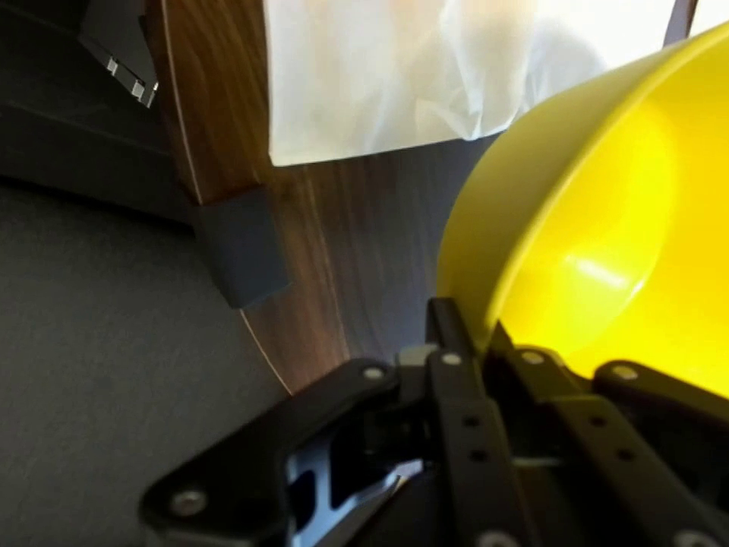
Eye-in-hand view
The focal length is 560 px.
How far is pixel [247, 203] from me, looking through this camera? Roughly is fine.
Maybe 0.21 metres.
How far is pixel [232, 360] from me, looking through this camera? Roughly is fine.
Maybe 1.11 metres.
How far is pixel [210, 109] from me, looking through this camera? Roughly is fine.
Maybe 0.19 metres.
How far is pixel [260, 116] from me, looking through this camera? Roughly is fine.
Maybe 0.20 metres.
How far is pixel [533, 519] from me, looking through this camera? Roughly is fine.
Maybe 0.08 metres.
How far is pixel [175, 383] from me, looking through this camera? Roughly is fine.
Maybe 1.04 metres.
